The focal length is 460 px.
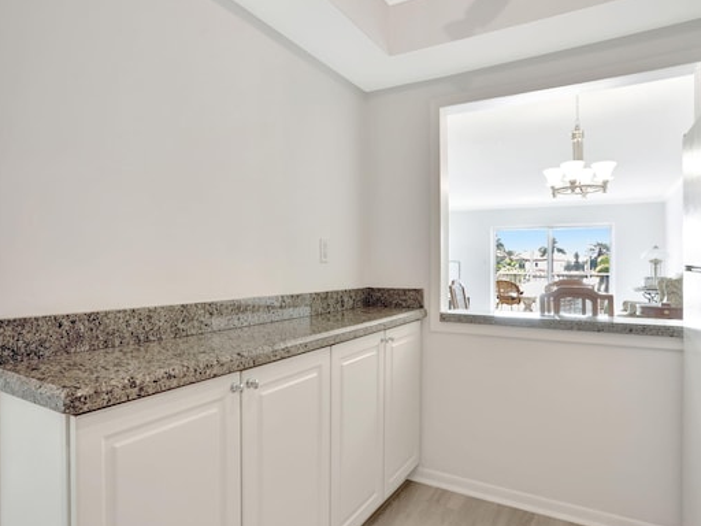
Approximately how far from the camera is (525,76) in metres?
2.30

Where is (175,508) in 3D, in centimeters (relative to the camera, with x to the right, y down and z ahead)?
(-42, 58, 106)

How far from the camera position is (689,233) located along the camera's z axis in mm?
1704

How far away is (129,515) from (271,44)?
181 centimetres

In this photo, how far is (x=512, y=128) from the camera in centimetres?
394

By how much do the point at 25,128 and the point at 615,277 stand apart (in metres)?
8.74

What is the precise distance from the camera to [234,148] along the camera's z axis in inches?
69.8

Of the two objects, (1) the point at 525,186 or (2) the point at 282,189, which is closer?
(2) the point at 282,189

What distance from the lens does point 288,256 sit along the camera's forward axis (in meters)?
2.09

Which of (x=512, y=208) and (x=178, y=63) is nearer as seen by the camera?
(x=178, y=63)

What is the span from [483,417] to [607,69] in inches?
67.9

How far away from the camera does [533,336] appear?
2.29 m

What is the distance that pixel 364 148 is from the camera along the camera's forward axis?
2.71 metres

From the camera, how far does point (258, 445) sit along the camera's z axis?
1.32 m

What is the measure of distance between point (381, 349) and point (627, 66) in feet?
5.35

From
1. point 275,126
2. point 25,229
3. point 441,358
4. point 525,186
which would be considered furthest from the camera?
point 525,186

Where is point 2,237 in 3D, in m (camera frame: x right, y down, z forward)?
(-0.84, -0.06, 1.06)

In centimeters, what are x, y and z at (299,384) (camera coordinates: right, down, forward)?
(-17, 40, 150)

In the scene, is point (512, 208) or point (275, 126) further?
point (512, 208)

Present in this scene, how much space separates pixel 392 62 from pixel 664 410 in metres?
1.98

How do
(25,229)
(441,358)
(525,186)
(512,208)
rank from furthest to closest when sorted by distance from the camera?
1. (512,208)
2. (525,186)
3. (441,358)
4. (25,229)

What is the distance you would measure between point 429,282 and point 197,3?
1.68 m

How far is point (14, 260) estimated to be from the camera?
1.08 metres
